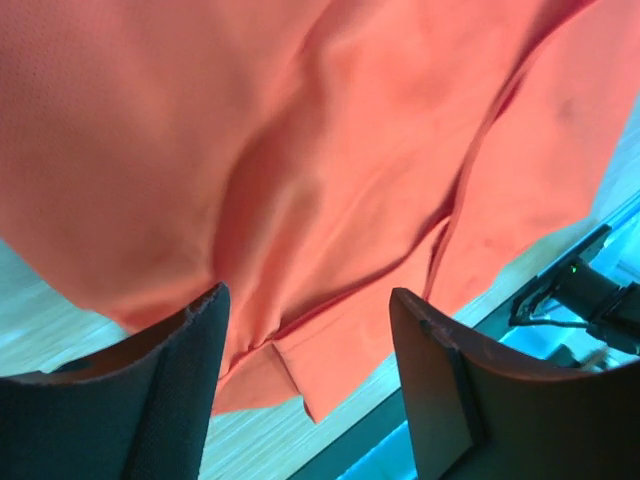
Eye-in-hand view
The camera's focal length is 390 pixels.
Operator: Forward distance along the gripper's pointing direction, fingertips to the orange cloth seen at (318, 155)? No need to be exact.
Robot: Around 0.06 m
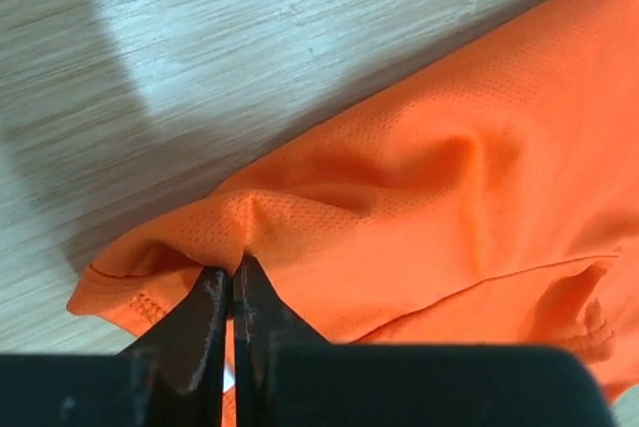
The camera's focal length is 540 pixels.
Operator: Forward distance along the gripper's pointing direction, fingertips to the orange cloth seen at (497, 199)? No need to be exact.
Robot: Around 0.04 m
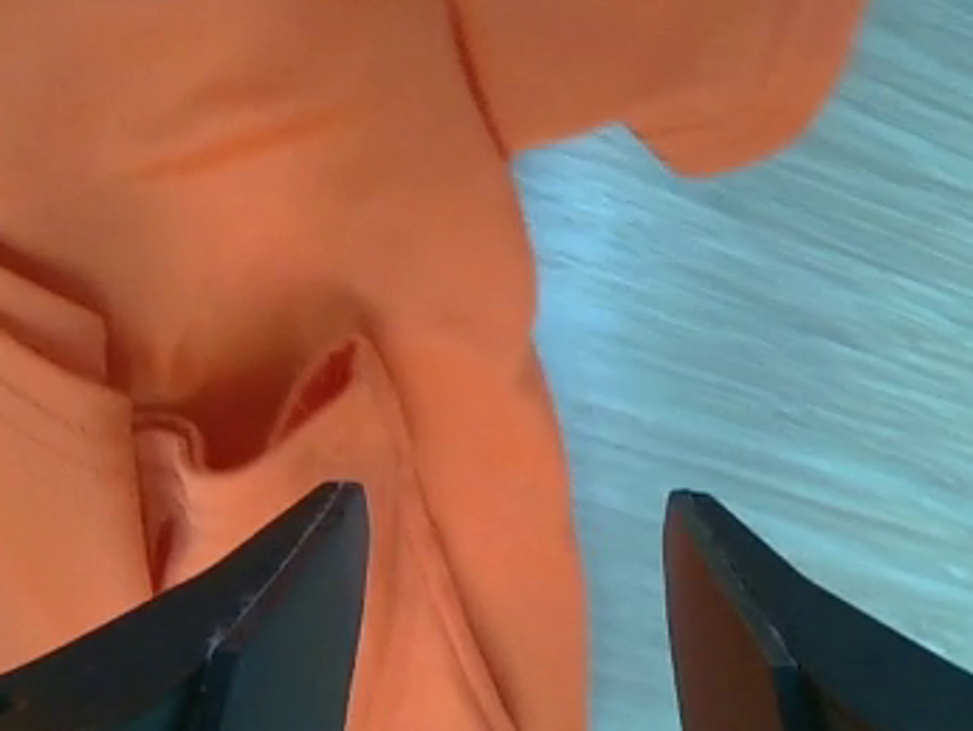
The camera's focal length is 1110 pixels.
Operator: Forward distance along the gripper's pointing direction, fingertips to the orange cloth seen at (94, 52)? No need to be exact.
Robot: Around 0.09 m
